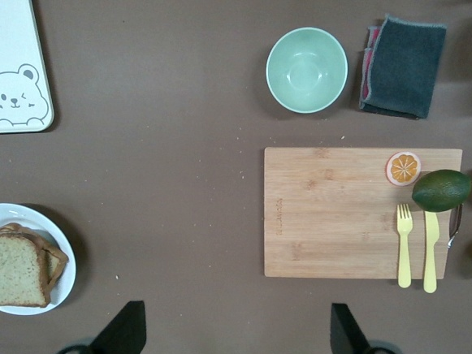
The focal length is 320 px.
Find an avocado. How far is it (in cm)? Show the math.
Pixel: (441, 190)
Edge pixels: (441, 170), (441, 211)
Apparent size = 211 - 170 = 41 px
Physical size: about 6.4 cm
Distance = focal length * physical size / apparent size = 320 * 6.4 / 41 = 50.0 cm
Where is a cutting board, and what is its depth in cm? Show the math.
Pixel: (331, 200)
Edge pixels: (264, 213), (422, 213)
Apparent size = 422 - 264 = 158 px
Physical size: about 27.5 cm
Distance = focal length * physical size / apparent size = 320 * 27.5 / 158 = 55.7 cm
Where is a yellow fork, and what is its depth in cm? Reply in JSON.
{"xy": [404, 223], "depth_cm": 53.8}
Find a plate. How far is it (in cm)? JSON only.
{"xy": [24, 215], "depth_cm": 57.3}
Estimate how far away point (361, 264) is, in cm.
57.1
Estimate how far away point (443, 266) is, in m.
0.563
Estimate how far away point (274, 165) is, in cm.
53.7
